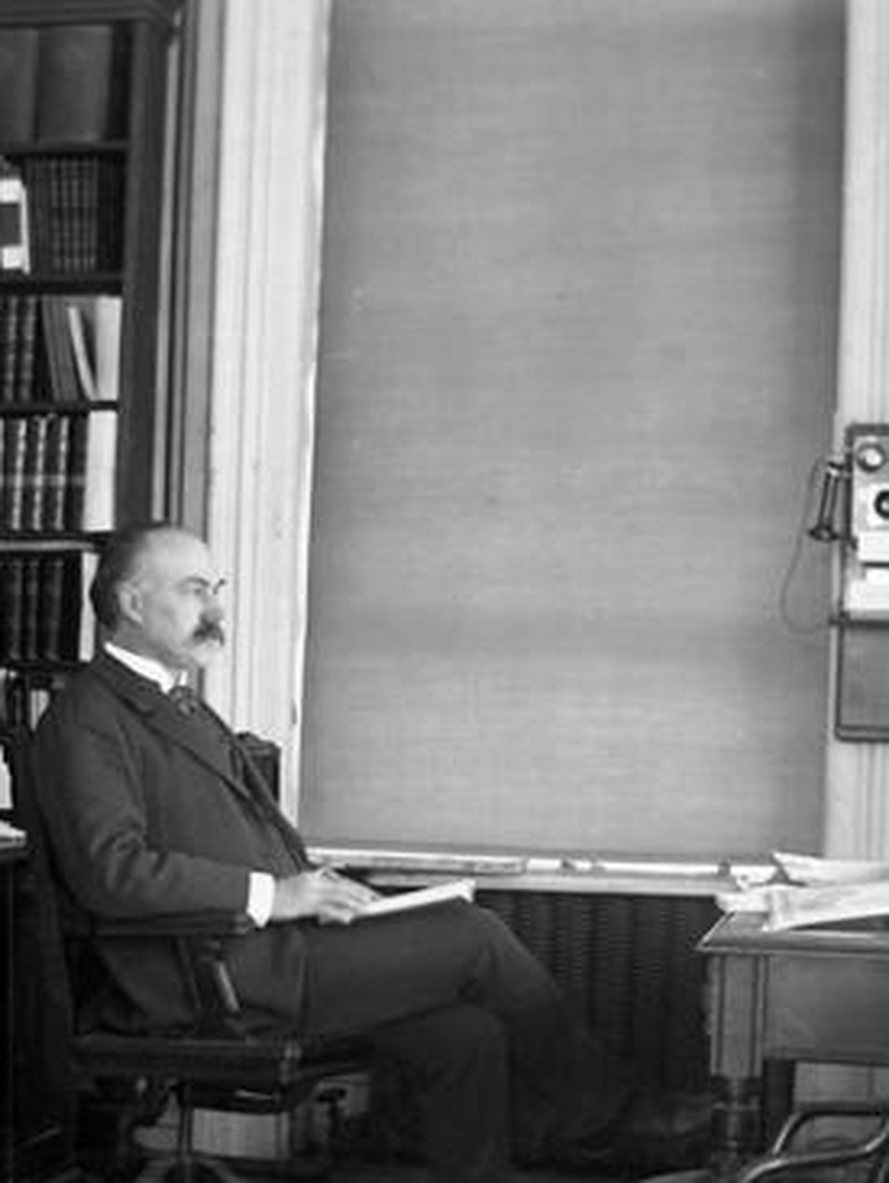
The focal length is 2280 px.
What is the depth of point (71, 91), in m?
4.73
